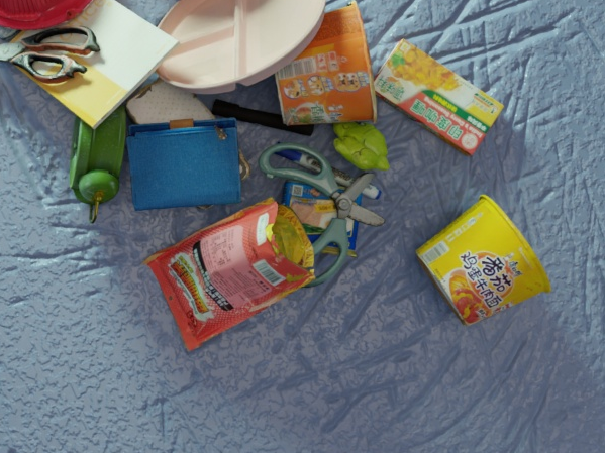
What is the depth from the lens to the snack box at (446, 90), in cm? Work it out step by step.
Edge pixels: (384, 61), (488, 131)
Actual size across the view: about 15.9 cm
Apparent size = sqrt((488 - 384)^2 + (131 - 61)^2) = 125 px
Focal length: about 930 px
Distance = focal length * actual size / apparent size = 930 * 15.9 / 125 = 118.3 cm
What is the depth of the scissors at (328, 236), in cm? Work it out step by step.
Edge pixels: (277, 143), (331, 279)
Actual size across the view: about 17.6 cm
Apparent size = sqrt((331 - 277)^2 + (279 - 143)^2) = 146 px
Distance = focal length * actual size / apparent size = 930 * 17.6 / 146 = 112.1 cm
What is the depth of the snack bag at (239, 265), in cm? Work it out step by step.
Edge pixels: (167, 304), (304, 232)
Actual size across the view: about 18.5 cm
Apparent size = sqrt((304 - 167)^2 + (304 - 232)^2) = 155 px
Distance = focal length * actual size / apparent size = 930 * 18.5 / 155 = 111.0 cm
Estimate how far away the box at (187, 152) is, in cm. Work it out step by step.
Edge pixels: (161, 79), (160, 209)
Actual size across the view: about 16.3 cm
Apparent size = sqrt((161 - 160)^2 + (209 - 79)^2) = 130 px
Distance = focal length * actual size / apparent size = 930 * 16.3 / 130 = 116.6 cm
